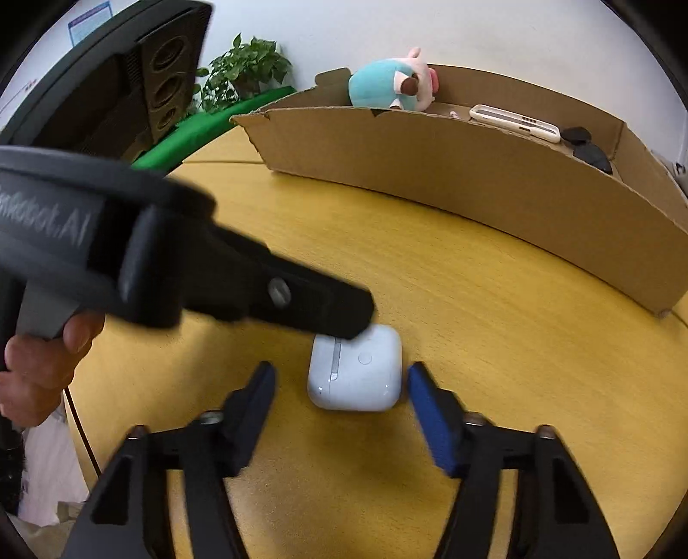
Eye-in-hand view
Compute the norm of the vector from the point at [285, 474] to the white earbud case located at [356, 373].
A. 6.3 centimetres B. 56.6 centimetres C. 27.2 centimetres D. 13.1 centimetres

A

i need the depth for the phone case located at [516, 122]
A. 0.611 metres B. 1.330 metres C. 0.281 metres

C

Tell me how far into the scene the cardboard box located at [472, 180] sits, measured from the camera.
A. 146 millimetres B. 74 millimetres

A

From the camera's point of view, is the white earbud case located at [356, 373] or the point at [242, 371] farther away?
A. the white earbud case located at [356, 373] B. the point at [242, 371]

B

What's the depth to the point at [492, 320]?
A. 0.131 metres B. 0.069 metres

A

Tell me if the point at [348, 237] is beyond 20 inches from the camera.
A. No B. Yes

A

